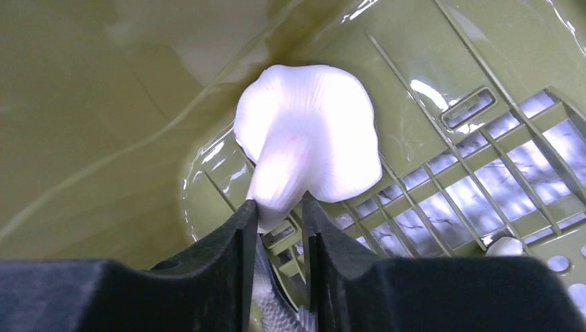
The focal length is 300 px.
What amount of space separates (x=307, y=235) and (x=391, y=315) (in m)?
0.071

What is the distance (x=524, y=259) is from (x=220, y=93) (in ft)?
0.448

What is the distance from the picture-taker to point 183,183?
20.0 cm

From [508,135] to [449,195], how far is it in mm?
40

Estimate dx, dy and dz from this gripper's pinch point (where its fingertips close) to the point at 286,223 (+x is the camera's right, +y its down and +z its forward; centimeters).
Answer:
(0.1, 1.6, 3.7)

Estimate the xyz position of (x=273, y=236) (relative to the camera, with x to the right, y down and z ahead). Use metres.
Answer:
(-0.014, 0.044, 0.192)

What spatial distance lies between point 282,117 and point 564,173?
13.7 centimetres

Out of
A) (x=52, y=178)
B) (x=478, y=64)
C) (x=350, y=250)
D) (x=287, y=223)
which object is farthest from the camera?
(x=287, y=223)

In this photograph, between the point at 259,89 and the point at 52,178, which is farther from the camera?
the point at 259,89

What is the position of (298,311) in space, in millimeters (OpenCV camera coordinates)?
(2, 94, 196)

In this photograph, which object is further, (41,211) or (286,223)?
(286,223)

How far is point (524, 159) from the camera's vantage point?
14.3cm

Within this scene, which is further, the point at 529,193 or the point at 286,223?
the point at 286,223

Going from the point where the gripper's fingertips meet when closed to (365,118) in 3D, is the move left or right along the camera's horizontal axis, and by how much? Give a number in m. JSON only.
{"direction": "right", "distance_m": 0.040}

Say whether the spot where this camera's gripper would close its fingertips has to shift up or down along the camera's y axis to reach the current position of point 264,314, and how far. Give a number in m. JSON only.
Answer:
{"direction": "down", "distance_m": 0.076}

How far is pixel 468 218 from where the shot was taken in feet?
0.516

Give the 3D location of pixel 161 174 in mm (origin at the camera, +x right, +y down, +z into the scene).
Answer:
(-79, 4, 176)

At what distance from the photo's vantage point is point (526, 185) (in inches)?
5.74

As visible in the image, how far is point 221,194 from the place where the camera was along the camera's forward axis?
19.6 cm

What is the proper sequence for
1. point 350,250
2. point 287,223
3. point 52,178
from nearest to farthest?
point 350,250, point 52,178, point 287,223

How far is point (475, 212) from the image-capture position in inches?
6.13

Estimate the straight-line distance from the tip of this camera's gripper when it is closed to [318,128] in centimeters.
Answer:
4.2

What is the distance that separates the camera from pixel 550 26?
0.129 metres

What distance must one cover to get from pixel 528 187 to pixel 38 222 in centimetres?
22.1

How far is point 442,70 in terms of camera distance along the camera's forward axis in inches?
5.68

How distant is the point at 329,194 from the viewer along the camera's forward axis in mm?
151

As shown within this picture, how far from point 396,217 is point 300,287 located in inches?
3.11
